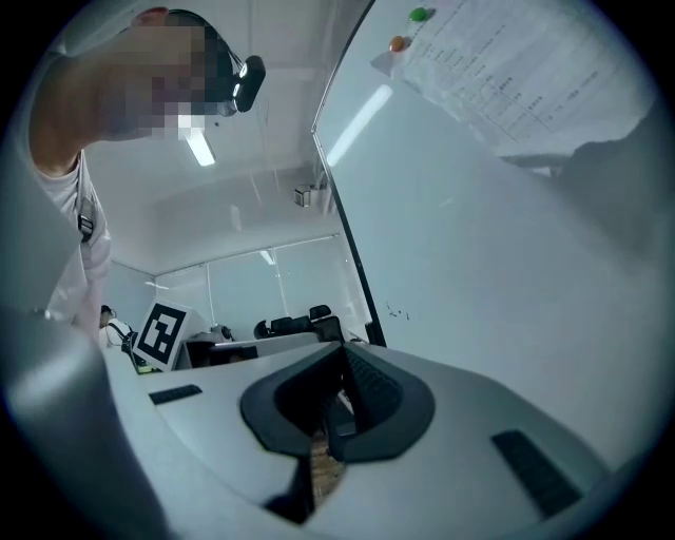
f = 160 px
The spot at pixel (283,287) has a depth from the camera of 2.3 meters.
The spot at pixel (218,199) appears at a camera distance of 2.4 meters.
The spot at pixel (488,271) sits 0.1 meters from the camera.
